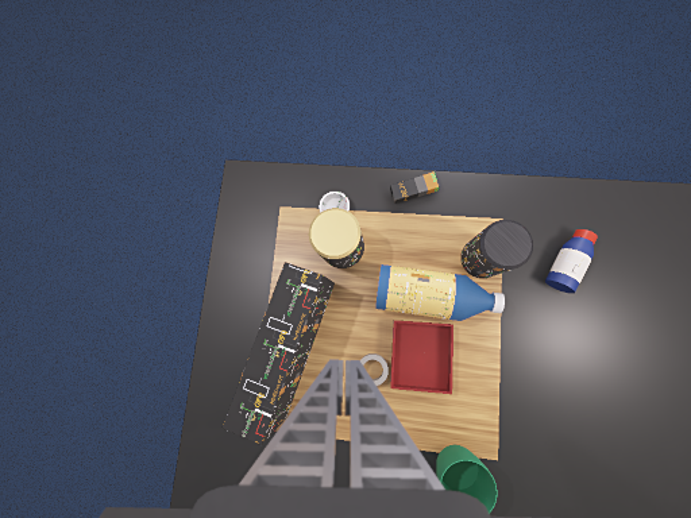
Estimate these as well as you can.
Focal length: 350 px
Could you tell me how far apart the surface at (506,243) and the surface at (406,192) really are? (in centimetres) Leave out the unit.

19.1

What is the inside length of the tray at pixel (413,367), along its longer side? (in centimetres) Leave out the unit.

9.6

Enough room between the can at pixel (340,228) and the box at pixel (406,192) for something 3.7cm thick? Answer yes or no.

Yes.

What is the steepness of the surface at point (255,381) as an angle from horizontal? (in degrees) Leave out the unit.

0

